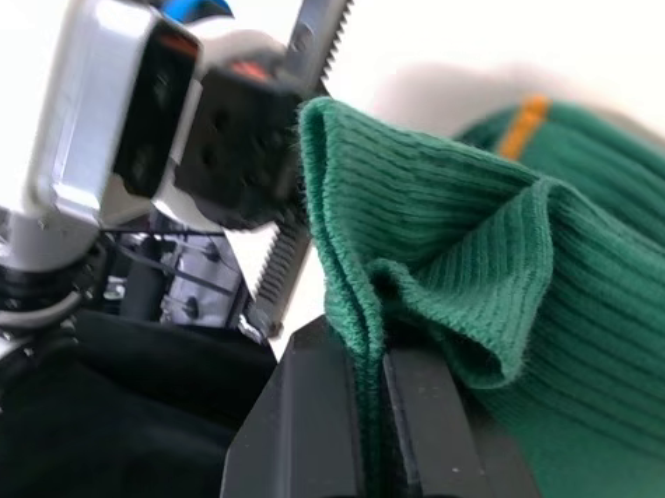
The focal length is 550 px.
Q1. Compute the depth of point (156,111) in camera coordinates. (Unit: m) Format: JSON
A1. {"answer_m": 0.111}

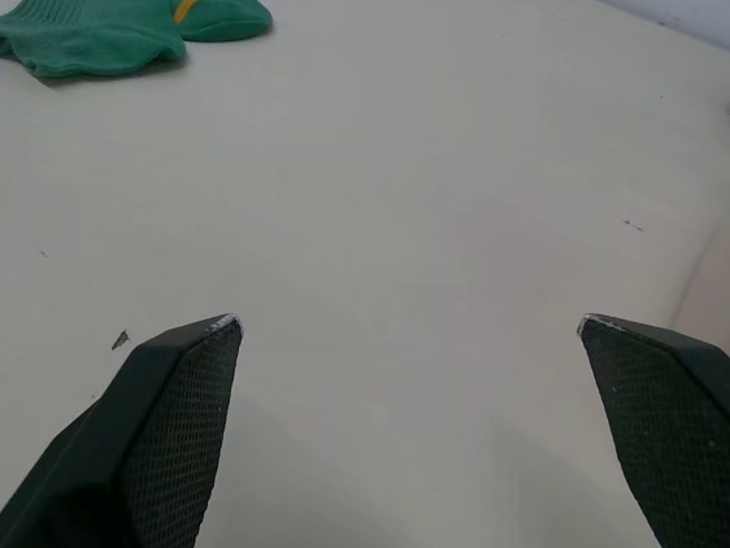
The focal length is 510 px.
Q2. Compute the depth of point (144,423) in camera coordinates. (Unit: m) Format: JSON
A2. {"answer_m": 0.061}

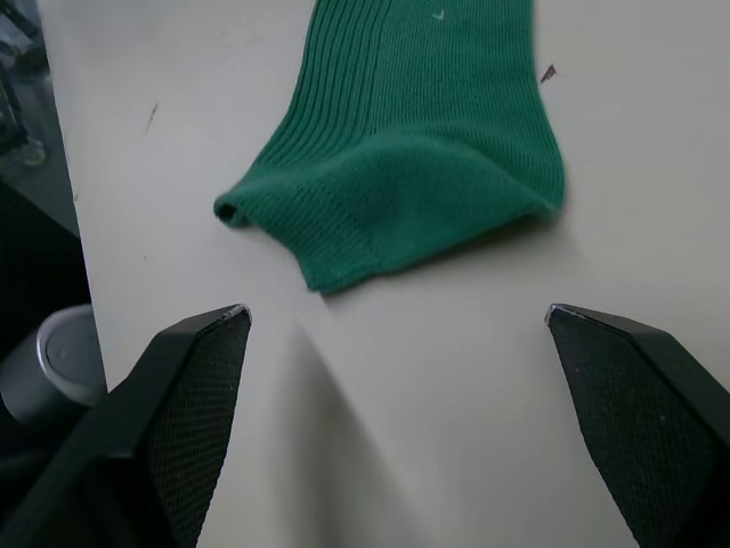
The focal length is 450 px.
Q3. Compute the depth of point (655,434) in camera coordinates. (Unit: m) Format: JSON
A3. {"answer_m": 0.066}

